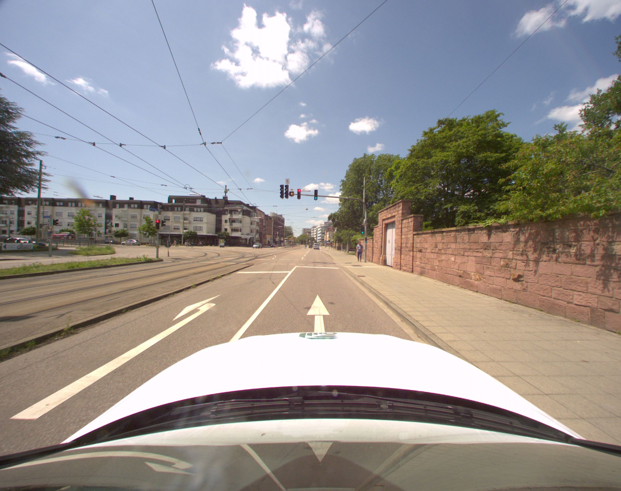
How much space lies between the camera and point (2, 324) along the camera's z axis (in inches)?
158

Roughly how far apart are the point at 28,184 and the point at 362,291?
131 feet

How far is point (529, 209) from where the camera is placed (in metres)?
4.95

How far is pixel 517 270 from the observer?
5.42m

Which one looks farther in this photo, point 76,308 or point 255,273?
point 255,273

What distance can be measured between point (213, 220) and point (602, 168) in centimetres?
7980

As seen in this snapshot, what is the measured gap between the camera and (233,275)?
10.8m

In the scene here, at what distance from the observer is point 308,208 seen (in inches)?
1850

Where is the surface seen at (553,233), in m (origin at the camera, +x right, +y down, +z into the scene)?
(4.74, -0.21, 4.60)

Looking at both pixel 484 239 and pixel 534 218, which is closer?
pixel 534 218

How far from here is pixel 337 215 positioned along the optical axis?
3084cm

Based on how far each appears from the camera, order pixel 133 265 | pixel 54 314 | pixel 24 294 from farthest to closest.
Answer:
pixel 133 265 > pixel 24 294 > pixel 54 314

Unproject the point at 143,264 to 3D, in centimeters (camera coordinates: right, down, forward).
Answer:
(-1057, 126, 1438)

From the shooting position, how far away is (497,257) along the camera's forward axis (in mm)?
6046

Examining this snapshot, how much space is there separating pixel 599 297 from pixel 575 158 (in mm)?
2456

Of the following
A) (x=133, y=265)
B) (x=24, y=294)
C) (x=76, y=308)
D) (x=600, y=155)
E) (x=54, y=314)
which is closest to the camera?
(x=600, y=155)

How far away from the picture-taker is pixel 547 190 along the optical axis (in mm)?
4603

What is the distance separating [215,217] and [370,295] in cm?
7733

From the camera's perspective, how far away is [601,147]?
13.8 feet

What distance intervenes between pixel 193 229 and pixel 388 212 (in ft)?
225

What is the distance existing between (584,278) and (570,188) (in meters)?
1.67

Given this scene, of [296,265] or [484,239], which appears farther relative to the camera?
[296,265]

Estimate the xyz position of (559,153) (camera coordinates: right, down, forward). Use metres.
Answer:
(4.53, -1.66, 4.30)
